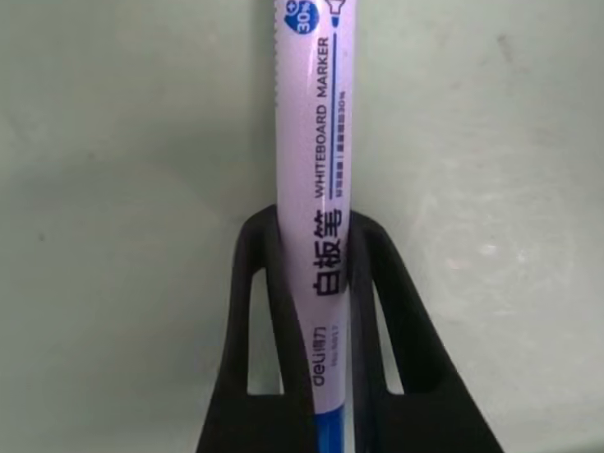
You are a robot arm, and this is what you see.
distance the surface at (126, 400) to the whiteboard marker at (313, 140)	0.080 meters
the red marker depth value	not visible
